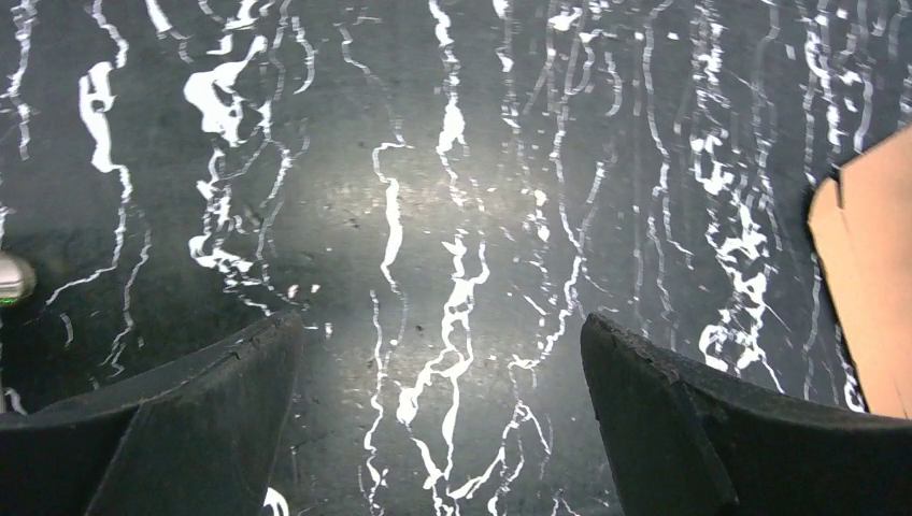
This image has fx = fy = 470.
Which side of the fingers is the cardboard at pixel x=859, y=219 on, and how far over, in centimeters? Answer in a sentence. The sideways correction needed to align the end effector with the cardboard at pixel x=859, y=219 is 32.0 cm right.
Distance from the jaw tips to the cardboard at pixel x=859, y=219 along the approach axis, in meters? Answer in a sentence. The remaining forward travel before the fingers are even with the cardboard at pixel x=859, y=219 is 0.170 m.
